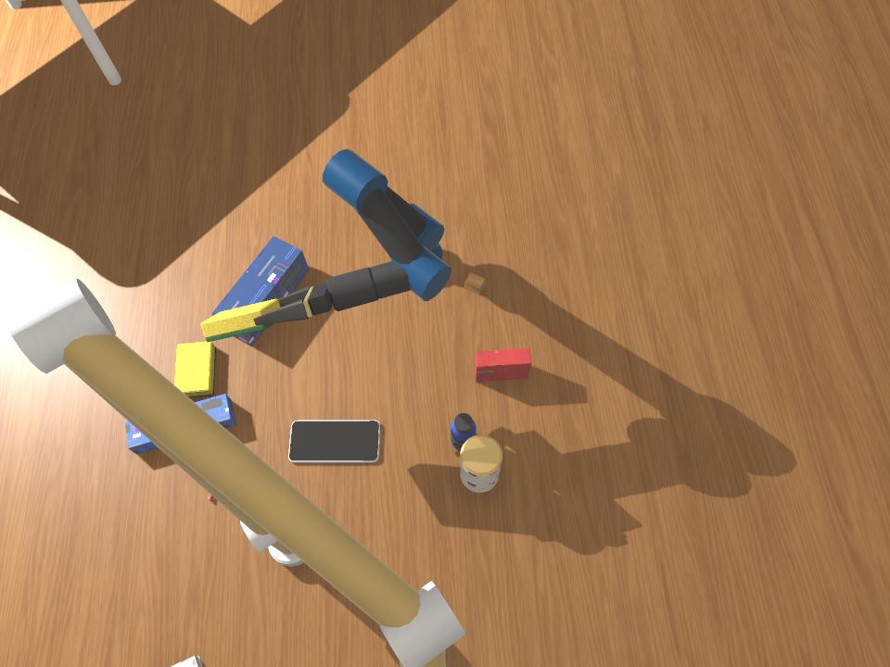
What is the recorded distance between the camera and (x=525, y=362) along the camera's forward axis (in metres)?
1.248

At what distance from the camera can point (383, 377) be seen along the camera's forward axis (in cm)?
131.8

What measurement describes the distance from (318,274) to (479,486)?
0.527 metres

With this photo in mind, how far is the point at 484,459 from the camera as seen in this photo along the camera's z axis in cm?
112.6

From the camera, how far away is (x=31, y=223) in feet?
4.845

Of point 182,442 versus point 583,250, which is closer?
point 182,442

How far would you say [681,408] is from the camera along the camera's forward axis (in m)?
1.283

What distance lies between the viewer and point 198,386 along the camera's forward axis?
128.8 centimetres

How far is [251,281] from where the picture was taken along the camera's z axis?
4.346 feet

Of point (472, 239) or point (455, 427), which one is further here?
point (472, 239)

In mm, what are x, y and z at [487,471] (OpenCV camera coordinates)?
(65, 213, 1117)

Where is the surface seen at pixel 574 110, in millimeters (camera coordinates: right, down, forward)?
(281, -484, 1575)

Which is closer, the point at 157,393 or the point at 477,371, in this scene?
the point at 157,393

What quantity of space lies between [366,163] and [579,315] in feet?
1.752

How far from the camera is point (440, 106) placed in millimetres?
1588

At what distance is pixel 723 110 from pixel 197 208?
113.5 centimetres

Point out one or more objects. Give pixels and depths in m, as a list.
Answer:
- block [475,283]: 1.367 m
- can [480,463]: 1.123 m

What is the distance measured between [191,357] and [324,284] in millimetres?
360
